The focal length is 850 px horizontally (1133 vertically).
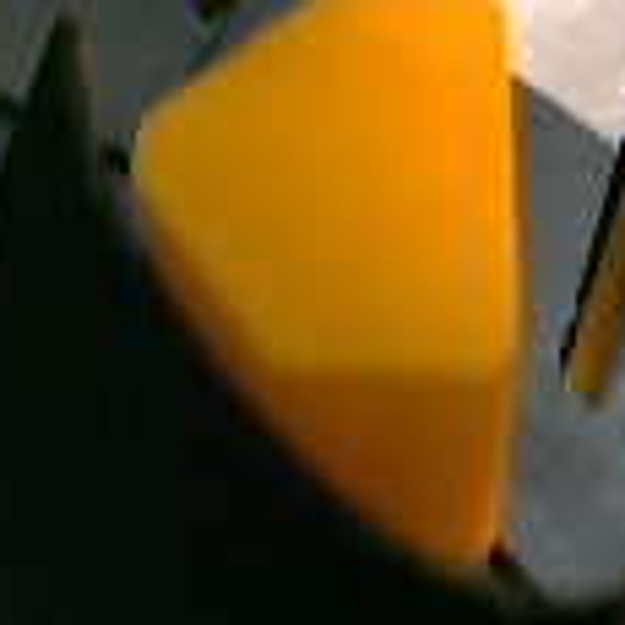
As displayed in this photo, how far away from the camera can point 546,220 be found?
42.5 cm

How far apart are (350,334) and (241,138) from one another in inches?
1.35

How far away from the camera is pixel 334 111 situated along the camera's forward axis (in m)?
0.135

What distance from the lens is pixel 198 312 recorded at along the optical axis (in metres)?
0.125

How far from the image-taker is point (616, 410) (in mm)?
360

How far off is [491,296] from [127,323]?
0.186 feet

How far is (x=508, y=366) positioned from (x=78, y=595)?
7.2 centimetres

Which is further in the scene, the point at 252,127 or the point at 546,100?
the point at 546,100

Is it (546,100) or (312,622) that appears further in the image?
(546,100)

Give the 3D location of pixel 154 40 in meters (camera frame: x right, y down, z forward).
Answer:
(-0.087, -0.113, 0.473)

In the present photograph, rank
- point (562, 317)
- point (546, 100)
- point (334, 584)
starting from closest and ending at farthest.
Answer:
1. point (334, 584)
2. point (562, 317)
3. point (546, 100)

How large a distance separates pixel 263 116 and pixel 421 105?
25 millimetres

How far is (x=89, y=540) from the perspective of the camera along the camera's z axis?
134 mm

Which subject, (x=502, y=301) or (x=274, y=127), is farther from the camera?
(x=274, y=127)

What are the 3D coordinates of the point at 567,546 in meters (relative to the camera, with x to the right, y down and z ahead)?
(0.099, 0.068, 0.326)

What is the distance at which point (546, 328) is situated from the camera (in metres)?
0.385

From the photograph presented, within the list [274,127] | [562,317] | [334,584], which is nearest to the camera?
[334,584]

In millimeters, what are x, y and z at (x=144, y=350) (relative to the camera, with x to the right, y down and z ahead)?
(-26, 4, 132)

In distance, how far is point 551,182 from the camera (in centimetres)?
44.0

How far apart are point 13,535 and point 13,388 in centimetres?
1.9

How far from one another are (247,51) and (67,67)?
1.27 inches

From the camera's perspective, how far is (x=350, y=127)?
0.132m

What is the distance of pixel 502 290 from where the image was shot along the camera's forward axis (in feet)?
0.375
